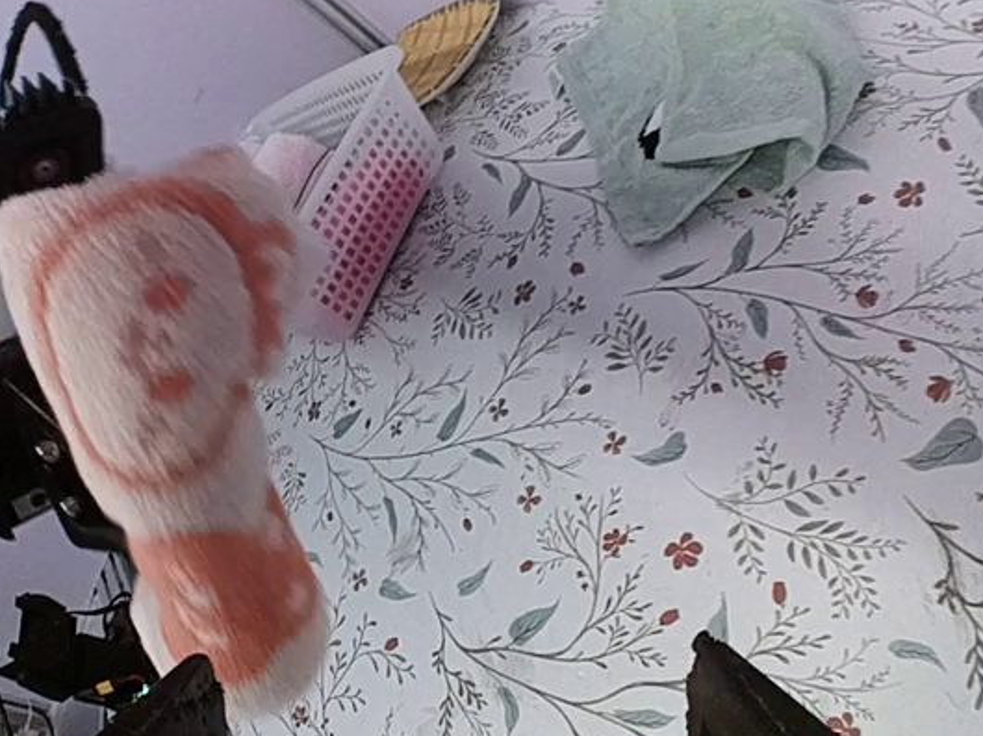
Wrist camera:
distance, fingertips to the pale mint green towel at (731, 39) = 352 millimeters
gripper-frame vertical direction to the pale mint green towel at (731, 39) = up
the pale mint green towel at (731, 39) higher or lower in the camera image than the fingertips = higher
